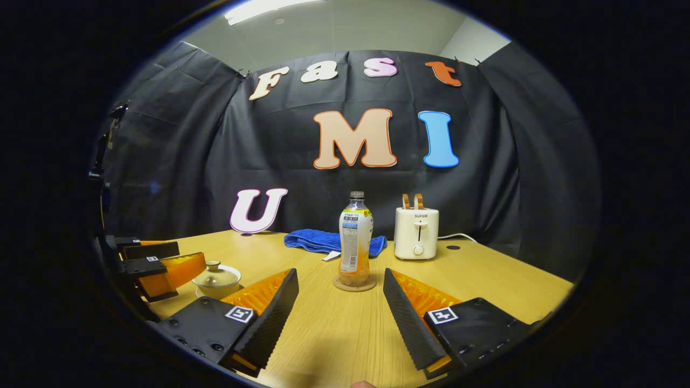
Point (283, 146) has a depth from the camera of 33.5 inches.
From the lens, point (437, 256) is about 19.3 inches away.
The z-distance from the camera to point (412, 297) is 3.7 inches.
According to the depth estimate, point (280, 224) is 35.1 inches from the camera.
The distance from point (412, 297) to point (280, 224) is 35.4 inches.
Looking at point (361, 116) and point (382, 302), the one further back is point (361, 116).
